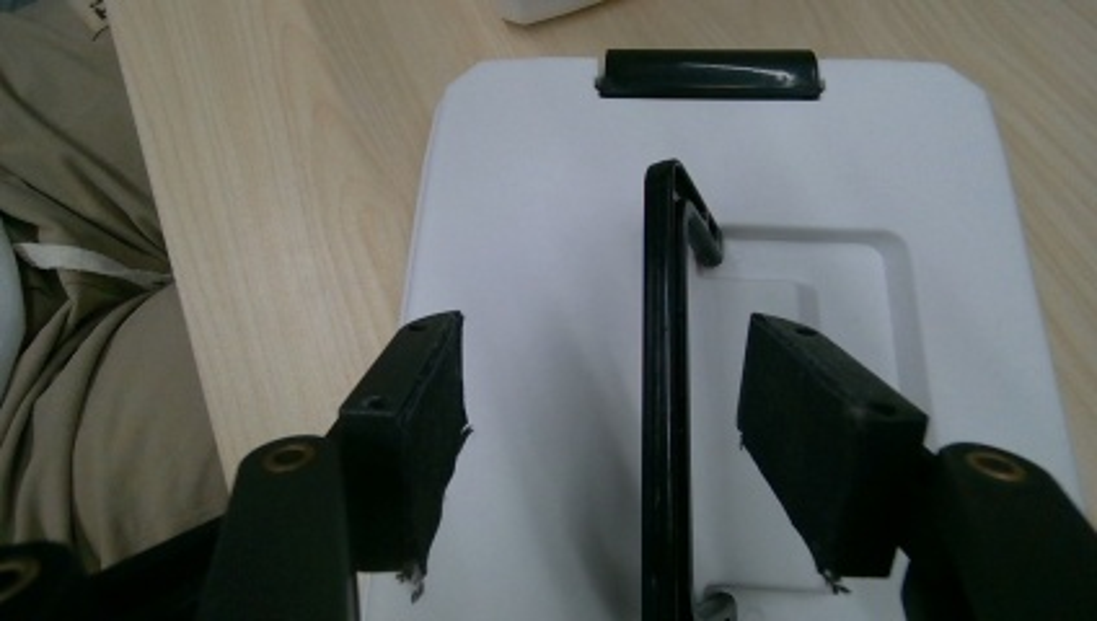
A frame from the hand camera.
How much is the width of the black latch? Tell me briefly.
0.017 m, roughly.
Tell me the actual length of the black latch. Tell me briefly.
Maybe 0.071 m.
